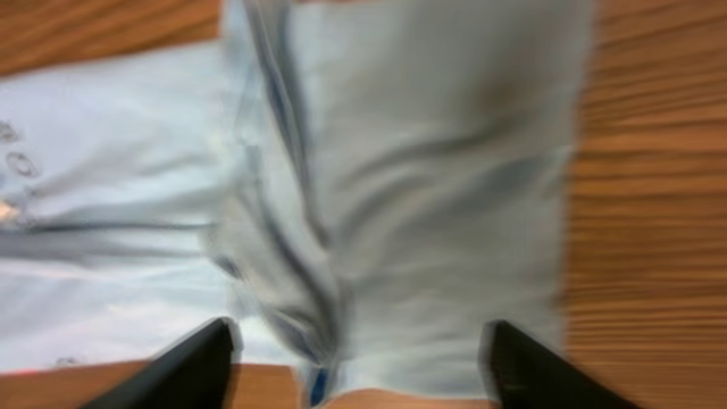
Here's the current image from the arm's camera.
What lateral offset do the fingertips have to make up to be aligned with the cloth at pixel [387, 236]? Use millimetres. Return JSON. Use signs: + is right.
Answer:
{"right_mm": 13}
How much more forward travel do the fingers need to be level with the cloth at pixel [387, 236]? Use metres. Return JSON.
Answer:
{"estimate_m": 0.079}
